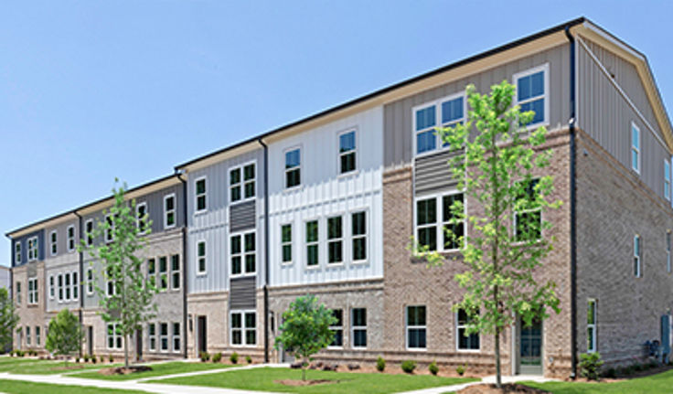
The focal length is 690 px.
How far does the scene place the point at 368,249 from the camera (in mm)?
25438

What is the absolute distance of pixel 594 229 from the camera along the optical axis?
20.6 meters

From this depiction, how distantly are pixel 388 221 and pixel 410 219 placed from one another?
3.71 feet

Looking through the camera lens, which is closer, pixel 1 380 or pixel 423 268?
pixel 423 268

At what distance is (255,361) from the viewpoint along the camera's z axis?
30594mm

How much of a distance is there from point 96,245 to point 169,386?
25618 millimetres

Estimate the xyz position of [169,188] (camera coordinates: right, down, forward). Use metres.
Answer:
(-9.28, -0.46, 38.38)

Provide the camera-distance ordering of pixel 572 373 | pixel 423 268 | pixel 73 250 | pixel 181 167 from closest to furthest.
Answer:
1. pixel 572 373
2. pixel 423 268
3. pixel 181 167
4. pixel 73 250

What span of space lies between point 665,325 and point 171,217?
24944 millimetres

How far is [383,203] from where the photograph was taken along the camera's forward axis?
2489 centimetres

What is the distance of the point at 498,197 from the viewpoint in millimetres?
16500

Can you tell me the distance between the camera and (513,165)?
53.9 ft

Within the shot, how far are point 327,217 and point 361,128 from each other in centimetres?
388

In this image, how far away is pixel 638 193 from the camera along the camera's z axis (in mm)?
25719

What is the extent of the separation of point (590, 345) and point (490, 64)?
8.92 metres

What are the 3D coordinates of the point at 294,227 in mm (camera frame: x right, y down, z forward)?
(-1756, 1273, 29109)

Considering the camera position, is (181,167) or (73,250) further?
(73,250)

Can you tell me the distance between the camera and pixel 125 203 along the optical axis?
138 feet

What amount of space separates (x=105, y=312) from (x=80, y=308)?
5.70 m

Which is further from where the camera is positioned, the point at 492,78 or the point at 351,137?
the point at 351,137

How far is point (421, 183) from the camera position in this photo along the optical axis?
76.7ft

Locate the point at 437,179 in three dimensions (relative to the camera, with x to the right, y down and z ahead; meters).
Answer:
(3.35, -0.58, 22.88)

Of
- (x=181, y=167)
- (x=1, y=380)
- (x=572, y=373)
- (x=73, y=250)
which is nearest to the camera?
(x=572, y=373)
